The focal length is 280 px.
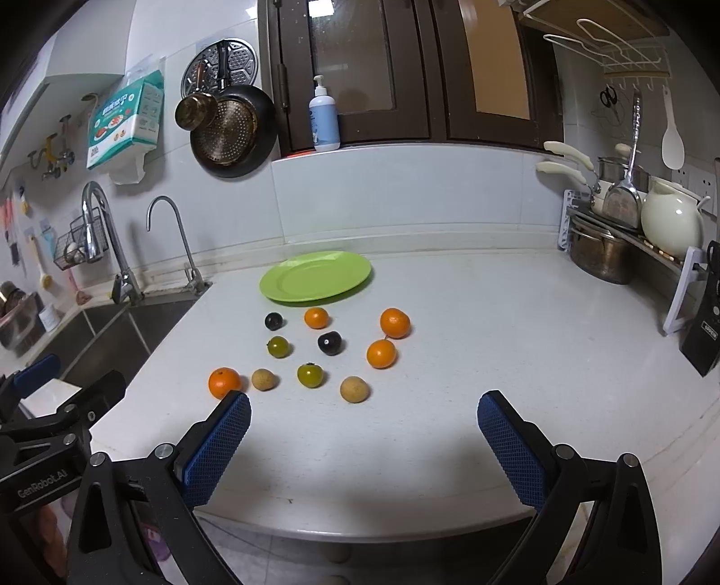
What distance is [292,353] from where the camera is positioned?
14.31 inches

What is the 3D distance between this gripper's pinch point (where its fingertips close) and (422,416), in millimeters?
158

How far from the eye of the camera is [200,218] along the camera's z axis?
1.981 ft

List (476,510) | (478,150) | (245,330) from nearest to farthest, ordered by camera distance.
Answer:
(476,510) → (245,330) → (478,150)

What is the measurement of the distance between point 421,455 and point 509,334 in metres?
0.22

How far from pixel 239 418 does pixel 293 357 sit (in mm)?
266

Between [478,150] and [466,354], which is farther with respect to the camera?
[478,150]

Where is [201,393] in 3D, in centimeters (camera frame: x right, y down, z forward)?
(-20.9, 10.7, 30.3)

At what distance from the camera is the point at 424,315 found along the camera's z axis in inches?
16.20

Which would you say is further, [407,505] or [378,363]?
[378,363]

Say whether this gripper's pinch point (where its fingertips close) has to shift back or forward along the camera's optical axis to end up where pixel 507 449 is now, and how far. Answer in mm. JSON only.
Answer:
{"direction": "back", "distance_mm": 53}

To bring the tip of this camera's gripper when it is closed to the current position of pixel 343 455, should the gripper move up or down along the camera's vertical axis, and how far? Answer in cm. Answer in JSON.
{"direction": "down", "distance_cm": 9.7}

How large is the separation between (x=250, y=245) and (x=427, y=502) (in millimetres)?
660

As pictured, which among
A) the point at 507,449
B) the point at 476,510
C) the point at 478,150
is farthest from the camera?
the point at 478,150

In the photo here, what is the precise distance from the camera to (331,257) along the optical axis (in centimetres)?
60.7

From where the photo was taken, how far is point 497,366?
0.995 ft

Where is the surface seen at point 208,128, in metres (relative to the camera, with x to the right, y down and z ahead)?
(-0.346, -0.402, 0.446)

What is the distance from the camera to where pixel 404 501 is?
7.24 inches

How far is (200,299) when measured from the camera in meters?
0.54

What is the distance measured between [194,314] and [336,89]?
0.61 metres

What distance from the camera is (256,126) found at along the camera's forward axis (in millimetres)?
455

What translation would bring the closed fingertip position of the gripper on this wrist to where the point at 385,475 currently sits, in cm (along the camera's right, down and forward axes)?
(1.7, 10.6, 7.8)

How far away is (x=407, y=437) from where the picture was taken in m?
0.24

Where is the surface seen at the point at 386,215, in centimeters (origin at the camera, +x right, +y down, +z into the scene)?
(5.2, -21.6, 60.8)

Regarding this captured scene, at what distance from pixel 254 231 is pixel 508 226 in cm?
63.3

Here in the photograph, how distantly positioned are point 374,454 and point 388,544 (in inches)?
3.44

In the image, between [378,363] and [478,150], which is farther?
[478,150]
